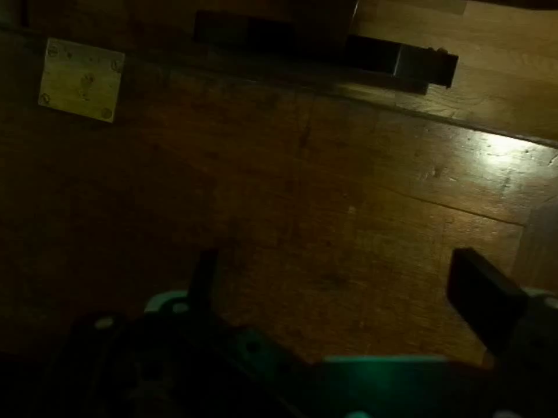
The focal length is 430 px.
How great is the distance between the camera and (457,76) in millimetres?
1105

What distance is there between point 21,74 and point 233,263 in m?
0.278

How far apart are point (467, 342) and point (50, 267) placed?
0.415 metres

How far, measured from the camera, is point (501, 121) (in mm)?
1111

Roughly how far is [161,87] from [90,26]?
3.081 feet

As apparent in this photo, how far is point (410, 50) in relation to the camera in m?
1.040

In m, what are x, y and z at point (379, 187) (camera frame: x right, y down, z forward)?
(0.092, -0.020, 0.397)

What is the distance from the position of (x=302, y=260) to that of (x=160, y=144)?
0.176 meters

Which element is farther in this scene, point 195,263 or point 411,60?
point 411,60

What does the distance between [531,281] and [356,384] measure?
37.9 cm

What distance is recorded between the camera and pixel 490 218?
396mm

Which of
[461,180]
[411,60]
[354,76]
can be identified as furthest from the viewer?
[354,76]

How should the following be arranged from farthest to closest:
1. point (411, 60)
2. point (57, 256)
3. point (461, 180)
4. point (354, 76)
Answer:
point (354, 76) > point (411, 60) > point (57, 256) > point (461, 180)

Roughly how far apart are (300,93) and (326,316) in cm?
21.2

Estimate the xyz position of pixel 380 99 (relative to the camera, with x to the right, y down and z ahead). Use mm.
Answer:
(261, -284, 1121)

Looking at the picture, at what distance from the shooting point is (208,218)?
1.342 ft

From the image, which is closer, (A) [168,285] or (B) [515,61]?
(A) [168,285]

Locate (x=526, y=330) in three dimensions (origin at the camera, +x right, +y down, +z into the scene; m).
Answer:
(0.057, 0.028, 0.102)

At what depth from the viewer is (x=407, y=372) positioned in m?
0.095

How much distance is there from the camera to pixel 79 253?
422 mm

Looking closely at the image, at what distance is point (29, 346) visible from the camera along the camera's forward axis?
43.8 cm

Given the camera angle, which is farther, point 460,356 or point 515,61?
point 515,61

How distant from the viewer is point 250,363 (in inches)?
3.43
